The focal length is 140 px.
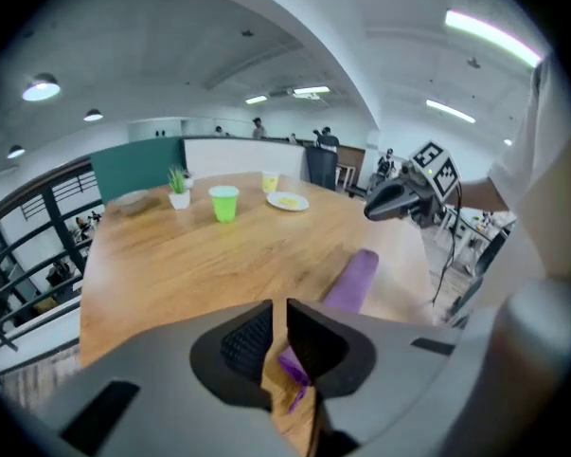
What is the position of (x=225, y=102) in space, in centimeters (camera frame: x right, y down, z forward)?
(-212.4, -463.5, 398.3)

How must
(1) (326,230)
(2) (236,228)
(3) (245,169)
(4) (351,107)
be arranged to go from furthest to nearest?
(4) (351,107) > (3) (245,169) > (1) (326,230) > (2) (236,228)

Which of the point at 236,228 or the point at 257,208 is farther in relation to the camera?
the point at 257,208

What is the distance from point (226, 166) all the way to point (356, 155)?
15.757 ft

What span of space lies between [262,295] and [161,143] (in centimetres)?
79.2

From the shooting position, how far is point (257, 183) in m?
0.690

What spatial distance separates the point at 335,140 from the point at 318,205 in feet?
4.095

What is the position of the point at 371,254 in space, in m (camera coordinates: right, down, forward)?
(0.205, 0.061, 0.309)

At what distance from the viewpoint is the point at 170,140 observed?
1.654ft

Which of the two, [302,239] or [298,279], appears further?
[302,239]

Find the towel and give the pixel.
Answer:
(350,277)

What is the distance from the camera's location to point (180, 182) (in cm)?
35.2

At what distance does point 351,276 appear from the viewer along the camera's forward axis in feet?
0.804

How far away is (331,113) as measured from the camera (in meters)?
4.220

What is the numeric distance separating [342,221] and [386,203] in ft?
0.743

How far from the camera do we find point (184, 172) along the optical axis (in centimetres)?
48.8

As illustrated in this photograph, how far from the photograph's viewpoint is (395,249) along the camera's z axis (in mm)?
368

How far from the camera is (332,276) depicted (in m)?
0.256
